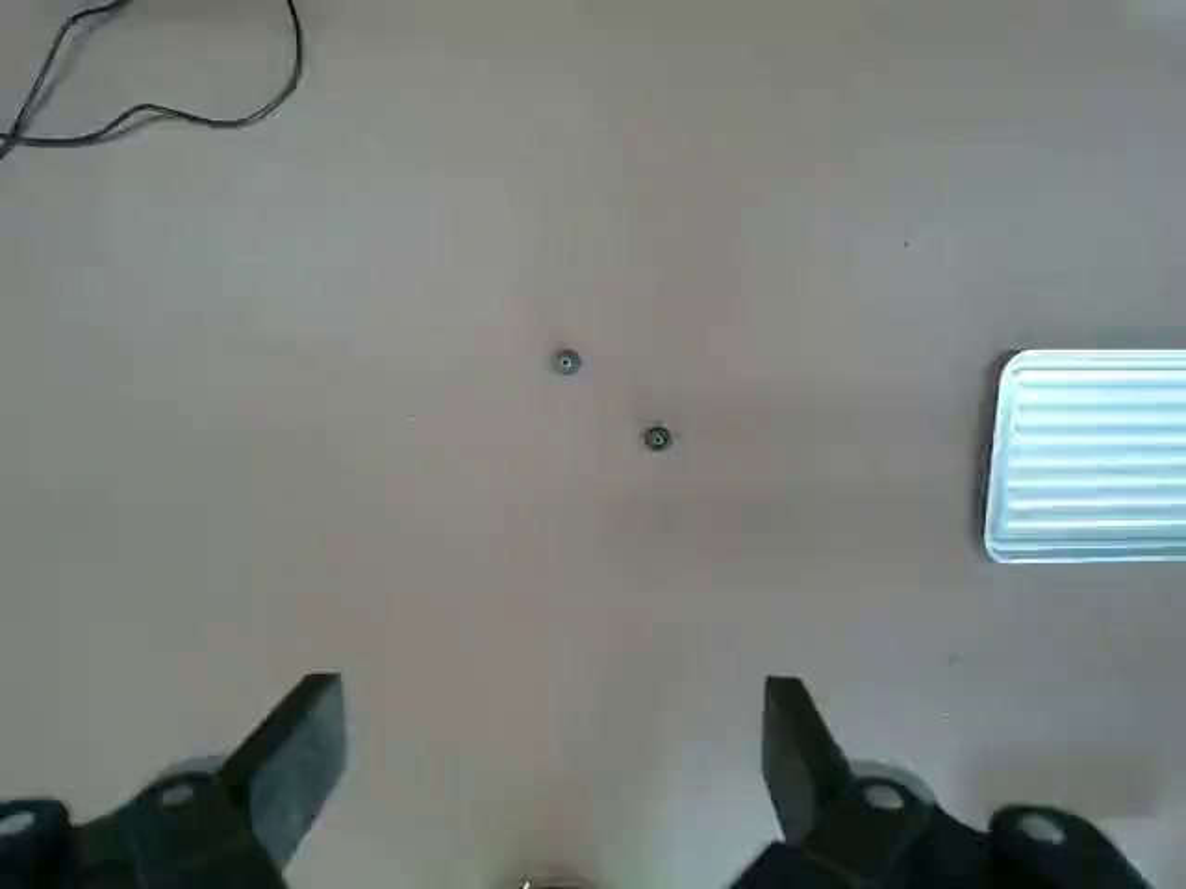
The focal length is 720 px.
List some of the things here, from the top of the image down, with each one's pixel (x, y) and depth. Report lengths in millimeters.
small metal screw: [566, 362]; 621 mm
small metal screw: [658, 438]; 637 mm
light blue plastic tray: [1088, 454]; 660 mm

